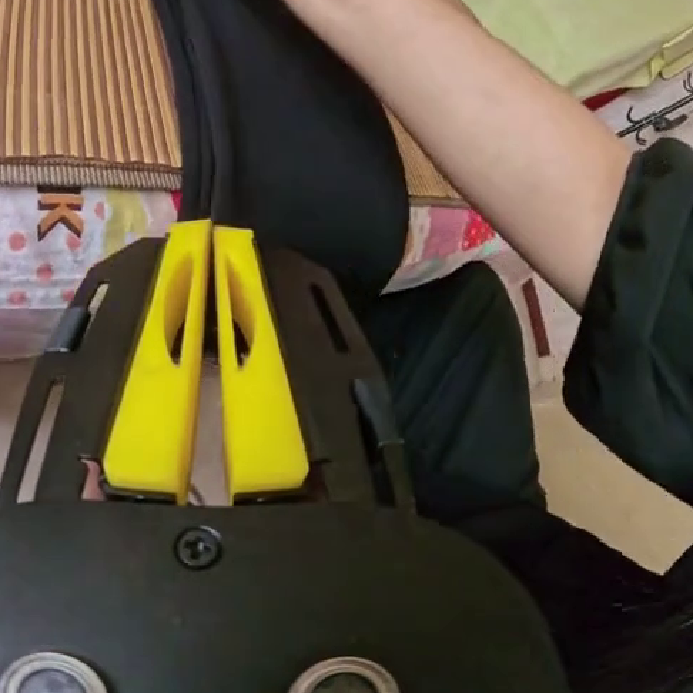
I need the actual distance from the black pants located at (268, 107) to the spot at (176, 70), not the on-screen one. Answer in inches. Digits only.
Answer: 2.8
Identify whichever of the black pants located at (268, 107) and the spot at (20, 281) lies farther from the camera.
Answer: black pants located at (268, 107)
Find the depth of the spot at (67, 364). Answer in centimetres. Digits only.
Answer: 6.8
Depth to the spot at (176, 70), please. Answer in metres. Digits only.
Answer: 0.188
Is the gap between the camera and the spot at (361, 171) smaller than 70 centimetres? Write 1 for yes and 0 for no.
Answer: 1
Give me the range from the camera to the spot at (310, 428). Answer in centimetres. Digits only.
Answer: 7.6
